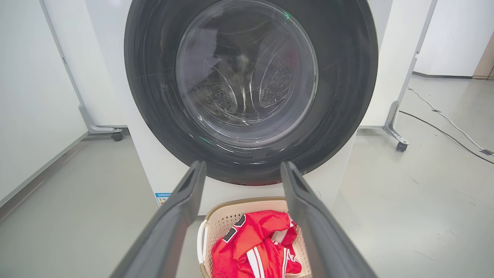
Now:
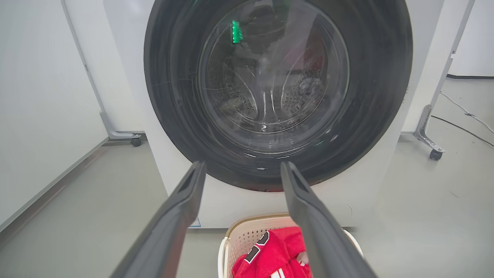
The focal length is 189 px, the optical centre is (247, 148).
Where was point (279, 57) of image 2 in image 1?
[255, 56]
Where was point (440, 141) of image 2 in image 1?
[405, 134]
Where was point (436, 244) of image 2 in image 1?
[398, 225]
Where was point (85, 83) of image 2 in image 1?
[62, 76]
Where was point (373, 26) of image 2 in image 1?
[335, 31]
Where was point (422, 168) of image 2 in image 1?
[389, 159]
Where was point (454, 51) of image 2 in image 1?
[417, 52]
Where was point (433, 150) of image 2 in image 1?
[399, 143]
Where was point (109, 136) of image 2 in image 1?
[89, 130]
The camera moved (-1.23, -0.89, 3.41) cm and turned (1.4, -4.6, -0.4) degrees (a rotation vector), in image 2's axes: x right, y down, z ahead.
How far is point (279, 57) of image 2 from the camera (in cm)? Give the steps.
Same point in image 1: (255, 56)
Lens distortion: small
Without the rotation = (255, 56) rotated by (-1.4, 4.6, 0.4) degrees = (271, 61)
Shift in x = 271 − 279 = -8 px, too small to triangulate
Depth ≈ 36.9 cm
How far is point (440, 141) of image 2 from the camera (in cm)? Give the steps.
Same point in image 1: (405, 134)
Lens distortion: too large to triangulate
Depth ≈ 101.9 cm
